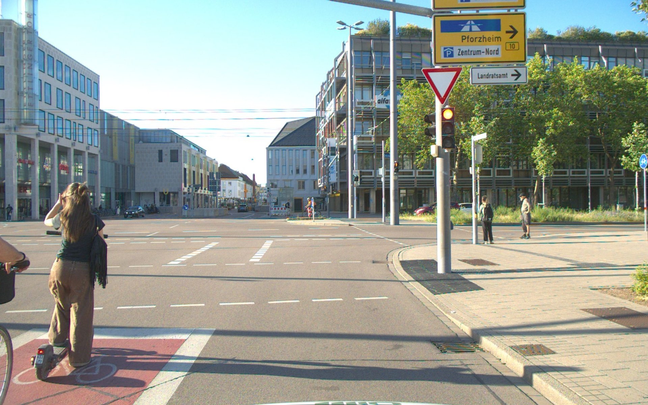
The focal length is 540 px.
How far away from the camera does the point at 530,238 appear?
67.4 ft

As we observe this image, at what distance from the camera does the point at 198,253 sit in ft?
50.2

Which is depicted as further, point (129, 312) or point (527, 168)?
point (527, 168)

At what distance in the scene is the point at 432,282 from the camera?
10.0 metres

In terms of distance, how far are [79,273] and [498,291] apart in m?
6.35

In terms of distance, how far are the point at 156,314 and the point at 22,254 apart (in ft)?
13.9

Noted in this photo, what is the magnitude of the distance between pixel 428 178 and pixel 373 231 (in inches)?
1703

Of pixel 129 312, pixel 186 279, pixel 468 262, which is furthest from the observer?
pixel 468 262

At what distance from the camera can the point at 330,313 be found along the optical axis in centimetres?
746

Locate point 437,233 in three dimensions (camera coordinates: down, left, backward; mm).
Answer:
(1433, -4690, -23687)

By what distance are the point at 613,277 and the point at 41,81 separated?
71535 millimetres

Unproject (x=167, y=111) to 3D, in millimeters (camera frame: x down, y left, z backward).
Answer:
(-5116, 9878, -33204)

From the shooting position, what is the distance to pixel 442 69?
11227mm

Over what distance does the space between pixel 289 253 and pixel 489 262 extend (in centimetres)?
547

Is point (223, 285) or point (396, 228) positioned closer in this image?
point (223, 285)

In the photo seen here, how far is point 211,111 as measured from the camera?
111ft

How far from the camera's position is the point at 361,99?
67.2 metres

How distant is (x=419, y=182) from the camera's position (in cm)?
6758

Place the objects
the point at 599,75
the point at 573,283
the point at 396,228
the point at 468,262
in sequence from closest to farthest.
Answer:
the point at 573,283
the point at 468,262
the point at 396,228
the point at 599,75

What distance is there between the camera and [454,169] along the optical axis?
62883mm

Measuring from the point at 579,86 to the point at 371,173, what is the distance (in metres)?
24.6

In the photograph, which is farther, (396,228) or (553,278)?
(396,228)

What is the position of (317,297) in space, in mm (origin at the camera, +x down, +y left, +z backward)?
(1472, 189, -8552)
